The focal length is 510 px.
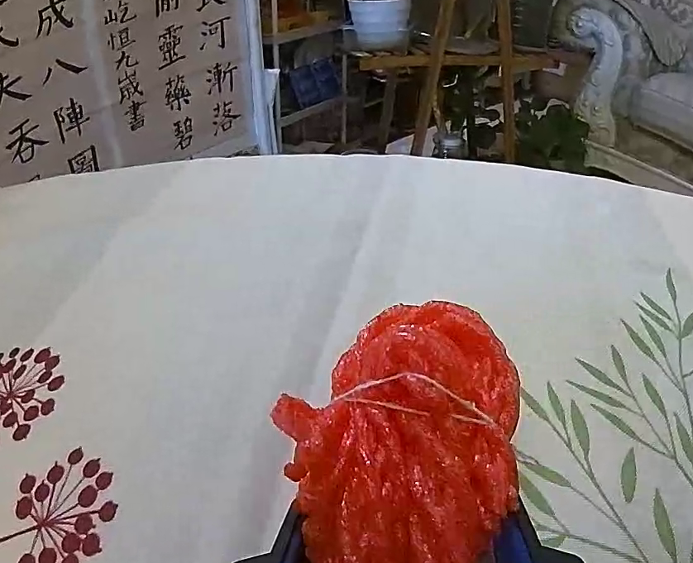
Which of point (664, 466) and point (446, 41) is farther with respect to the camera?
point (446, 41)

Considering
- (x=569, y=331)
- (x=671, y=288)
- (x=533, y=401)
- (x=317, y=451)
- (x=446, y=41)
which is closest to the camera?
(x=317, y=451)

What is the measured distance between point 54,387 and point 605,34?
1685mm

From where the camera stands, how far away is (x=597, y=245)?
0.736ft

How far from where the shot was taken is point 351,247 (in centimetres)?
22.3

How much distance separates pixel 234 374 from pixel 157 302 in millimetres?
58

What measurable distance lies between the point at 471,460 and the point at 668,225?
22.7 centimetres

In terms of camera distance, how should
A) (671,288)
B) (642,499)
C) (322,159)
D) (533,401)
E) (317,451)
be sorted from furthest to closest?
(322,159) → (671,288) → (533,401) → (642,499) → (317,451)

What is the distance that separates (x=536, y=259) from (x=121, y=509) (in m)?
0.190

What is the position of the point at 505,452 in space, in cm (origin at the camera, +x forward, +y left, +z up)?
(9.5, -3.2, -3.4)

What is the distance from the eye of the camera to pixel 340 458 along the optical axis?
0.096 meters

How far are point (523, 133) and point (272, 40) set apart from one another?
0.751 m

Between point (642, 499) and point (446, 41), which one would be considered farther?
point (446, 41)

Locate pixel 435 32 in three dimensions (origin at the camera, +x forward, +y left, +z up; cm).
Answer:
(110.4, -19.0, 60.8)

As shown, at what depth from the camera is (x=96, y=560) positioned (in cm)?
11.4

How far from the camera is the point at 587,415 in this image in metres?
0.146

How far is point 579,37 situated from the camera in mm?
1390

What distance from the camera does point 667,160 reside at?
4.405ft

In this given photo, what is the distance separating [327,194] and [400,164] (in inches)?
2.20

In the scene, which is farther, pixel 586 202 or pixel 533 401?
pixel 586 202

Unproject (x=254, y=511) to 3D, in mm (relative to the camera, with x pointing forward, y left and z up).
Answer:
(126, 26, -61)

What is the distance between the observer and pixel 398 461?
0.306ft

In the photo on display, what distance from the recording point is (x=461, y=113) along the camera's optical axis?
136.5 cm
